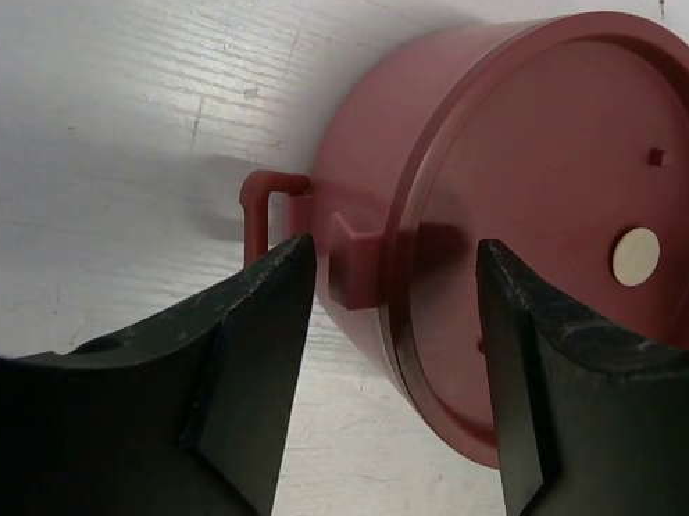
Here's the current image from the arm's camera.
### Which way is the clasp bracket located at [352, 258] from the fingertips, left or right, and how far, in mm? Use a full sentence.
The sideways correction needed to align the end effector with the clasp bracket located at [352, 258] is 10 mm left.

